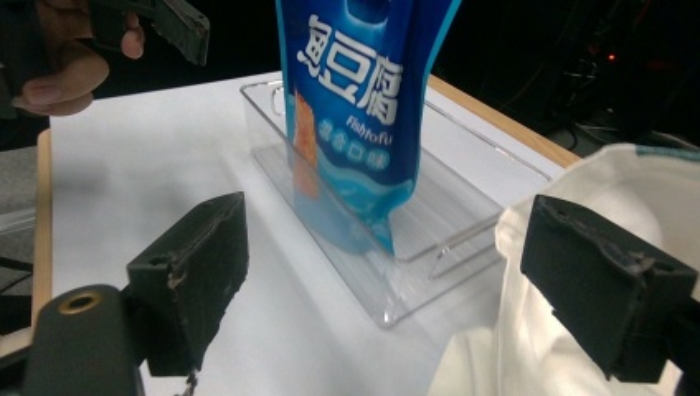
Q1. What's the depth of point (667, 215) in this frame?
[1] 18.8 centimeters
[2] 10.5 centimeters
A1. [1]

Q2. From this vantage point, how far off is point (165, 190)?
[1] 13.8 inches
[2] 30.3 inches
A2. [1]

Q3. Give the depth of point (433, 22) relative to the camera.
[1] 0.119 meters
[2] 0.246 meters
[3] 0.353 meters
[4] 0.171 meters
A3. [4]

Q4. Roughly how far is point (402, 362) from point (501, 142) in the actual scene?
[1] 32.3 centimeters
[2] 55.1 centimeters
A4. [1]

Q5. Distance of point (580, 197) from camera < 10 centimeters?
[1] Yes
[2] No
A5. [2]

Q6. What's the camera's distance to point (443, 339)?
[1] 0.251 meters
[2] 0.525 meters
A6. [1]

